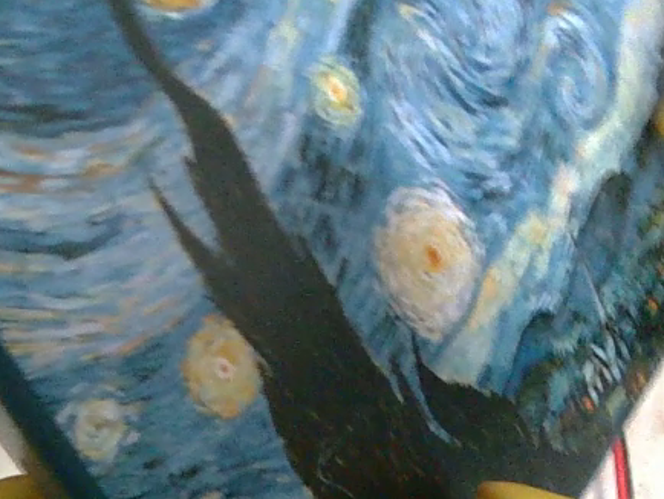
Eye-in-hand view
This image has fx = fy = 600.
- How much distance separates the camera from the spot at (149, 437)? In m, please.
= 0.064
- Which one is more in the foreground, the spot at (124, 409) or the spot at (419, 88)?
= spot at (124, 409)
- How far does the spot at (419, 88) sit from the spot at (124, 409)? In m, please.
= 0.066
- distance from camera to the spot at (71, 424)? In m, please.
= 0.059
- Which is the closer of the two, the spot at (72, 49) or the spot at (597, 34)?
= spot at (72, 49)
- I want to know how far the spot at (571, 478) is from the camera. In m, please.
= 0.116
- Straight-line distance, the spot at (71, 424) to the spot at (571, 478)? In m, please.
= 0.095
